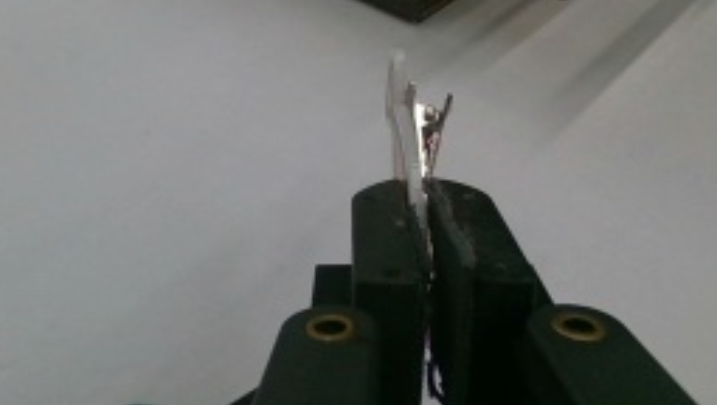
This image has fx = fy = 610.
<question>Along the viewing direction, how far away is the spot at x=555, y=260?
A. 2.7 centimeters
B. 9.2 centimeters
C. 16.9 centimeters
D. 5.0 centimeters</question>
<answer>C</answer>
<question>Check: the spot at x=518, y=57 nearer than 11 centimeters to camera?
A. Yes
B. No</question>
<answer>B</answer>
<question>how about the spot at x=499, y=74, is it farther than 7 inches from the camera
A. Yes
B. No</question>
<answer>A</answer>
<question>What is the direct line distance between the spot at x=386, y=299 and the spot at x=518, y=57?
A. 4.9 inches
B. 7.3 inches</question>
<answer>B</answer>
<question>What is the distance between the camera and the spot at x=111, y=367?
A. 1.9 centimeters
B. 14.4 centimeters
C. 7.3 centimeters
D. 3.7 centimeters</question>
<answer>B</answer>
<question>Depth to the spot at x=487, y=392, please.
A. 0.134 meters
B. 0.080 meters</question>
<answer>B</answer>
